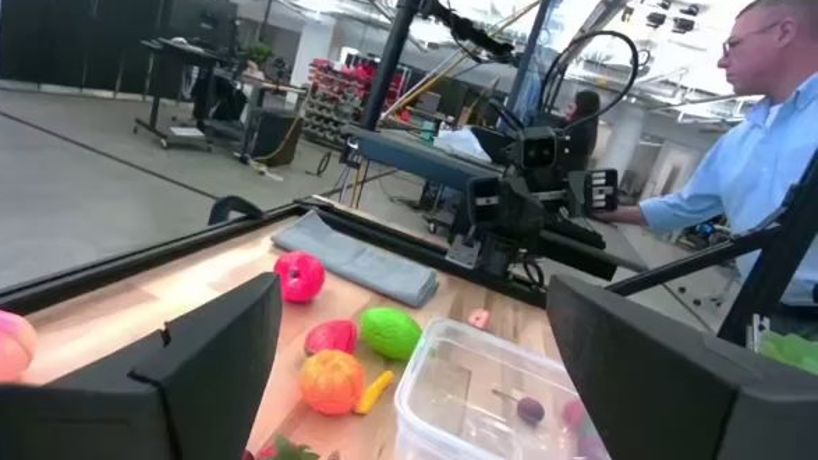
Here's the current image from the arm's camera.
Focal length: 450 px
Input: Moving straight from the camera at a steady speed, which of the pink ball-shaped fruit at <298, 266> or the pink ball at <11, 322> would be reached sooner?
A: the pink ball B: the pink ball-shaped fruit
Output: A
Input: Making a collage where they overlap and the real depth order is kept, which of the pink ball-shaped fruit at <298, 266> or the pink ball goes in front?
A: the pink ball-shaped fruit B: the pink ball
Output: B
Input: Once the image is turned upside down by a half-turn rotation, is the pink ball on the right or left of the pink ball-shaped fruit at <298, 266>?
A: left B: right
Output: B
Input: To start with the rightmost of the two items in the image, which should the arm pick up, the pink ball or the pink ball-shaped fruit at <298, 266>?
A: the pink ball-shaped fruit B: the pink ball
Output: A
